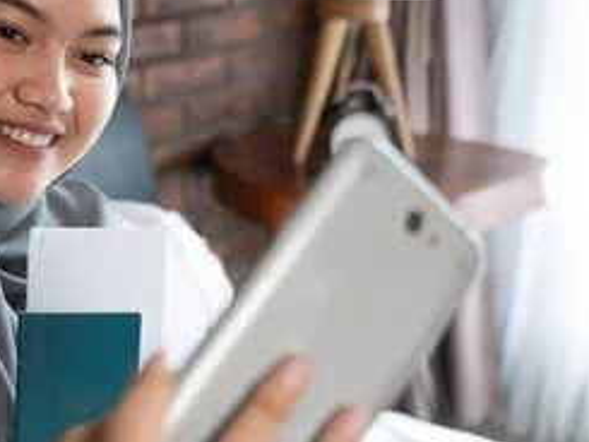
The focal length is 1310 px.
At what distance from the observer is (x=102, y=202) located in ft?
4.68

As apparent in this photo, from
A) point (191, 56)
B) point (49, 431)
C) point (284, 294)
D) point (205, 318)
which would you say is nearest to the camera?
point (284, 294)

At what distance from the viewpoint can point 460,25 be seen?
8.86 ft

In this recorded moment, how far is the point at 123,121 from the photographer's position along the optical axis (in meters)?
2.05

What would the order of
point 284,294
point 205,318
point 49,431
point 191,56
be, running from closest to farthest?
1. point 284,294
2. point 49,431
3. point 205,318
4. point 191,56

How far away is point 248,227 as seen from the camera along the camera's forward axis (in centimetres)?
280

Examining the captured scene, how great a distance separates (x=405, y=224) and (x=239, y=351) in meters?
0.10

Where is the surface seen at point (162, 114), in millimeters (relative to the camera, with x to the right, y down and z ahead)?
(-248, -201, 2454)

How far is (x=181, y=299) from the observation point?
1.68 metres

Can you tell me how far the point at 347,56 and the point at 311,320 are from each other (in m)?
2.10

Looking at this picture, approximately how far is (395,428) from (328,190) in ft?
4.31

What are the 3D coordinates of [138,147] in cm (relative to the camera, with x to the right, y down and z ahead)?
(-25, -12, 207)

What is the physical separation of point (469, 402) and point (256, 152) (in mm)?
725

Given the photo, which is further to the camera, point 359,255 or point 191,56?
point 191,56

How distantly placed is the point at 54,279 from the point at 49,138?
0.41 ft

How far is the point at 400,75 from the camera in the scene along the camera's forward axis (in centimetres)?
279

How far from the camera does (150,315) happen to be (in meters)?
1.19

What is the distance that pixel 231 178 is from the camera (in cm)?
235

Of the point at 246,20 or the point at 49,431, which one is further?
the point at 246,20

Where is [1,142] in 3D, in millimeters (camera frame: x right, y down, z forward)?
(-251, -68, 1107)

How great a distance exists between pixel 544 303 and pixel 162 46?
96 cm

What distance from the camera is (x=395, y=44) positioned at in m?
2.80

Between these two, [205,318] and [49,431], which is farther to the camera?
[205,318]
